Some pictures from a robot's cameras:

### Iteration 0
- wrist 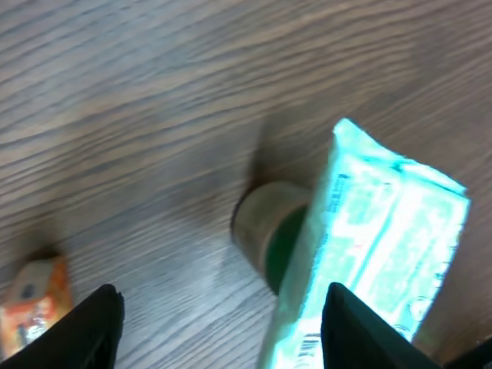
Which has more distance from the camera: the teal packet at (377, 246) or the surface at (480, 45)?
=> The surface at (480, 45) lies farther out.
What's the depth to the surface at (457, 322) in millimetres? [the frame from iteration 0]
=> Around 356 millimeters.
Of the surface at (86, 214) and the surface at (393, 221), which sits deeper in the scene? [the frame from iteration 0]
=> Farther: the surface at (86, 214)

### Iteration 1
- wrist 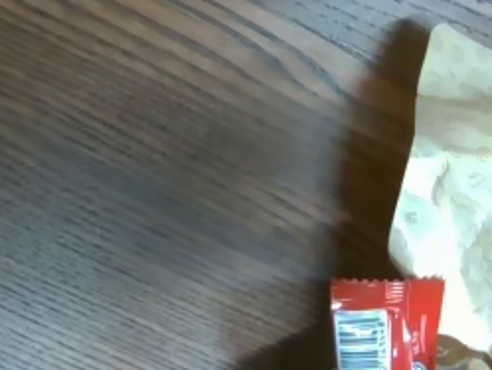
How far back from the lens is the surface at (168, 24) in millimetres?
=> 208 millimeters from the camera.
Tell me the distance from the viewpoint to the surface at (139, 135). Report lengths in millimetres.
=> About 219 millimeters from the camera.
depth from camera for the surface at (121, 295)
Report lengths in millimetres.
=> 236 millimeters or so.
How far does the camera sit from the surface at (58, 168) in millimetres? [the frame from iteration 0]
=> Its depth is about 196 millimeters.
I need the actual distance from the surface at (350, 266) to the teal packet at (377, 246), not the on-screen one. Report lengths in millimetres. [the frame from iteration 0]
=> That's roughly 15 millimeters.
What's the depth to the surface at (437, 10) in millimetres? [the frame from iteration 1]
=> 212 millimeters, roughly.
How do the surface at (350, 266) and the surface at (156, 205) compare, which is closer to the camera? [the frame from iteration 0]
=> The surface at (350, 266) is in front.
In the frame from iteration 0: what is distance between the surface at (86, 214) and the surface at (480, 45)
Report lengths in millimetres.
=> About 332 millimeters apart.
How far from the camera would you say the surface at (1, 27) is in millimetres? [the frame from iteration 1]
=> The depth is 205 millimeters.
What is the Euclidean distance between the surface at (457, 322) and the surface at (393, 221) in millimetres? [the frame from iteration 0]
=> Somewhere around 282 millimeters.
